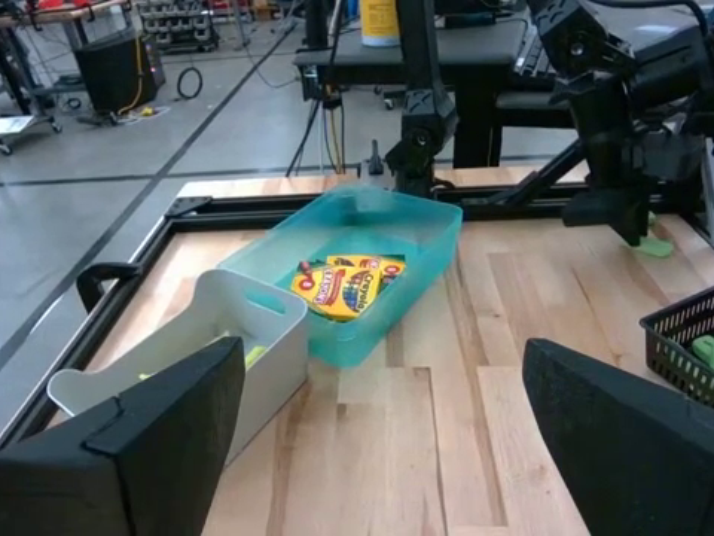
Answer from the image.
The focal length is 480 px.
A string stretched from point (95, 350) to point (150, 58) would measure 416.4cm.
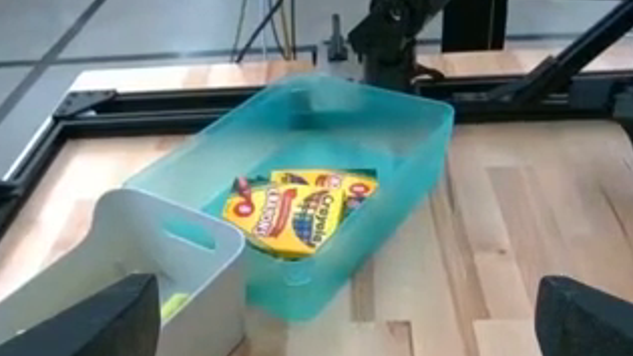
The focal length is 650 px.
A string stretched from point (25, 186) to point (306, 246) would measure 30.4cm.
